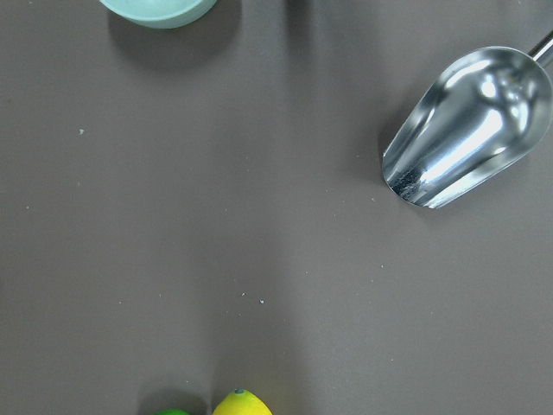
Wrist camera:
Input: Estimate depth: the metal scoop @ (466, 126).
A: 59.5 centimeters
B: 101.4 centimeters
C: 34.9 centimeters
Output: C
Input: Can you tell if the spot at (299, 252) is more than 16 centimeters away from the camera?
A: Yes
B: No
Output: A
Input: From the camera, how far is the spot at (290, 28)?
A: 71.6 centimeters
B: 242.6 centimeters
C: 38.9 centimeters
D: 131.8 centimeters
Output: C
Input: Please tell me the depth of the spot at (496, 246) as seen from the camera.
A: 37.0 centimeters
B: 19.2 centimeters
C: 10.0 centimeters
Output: A
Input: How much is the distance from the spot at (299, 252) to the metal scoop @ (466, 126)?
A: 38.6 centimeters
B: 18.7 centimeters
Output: B
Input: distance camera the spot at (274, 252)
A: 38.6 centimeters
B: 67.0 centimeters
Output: A
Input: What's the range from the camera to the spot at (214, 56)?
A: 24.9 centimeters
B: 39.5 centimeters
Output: B
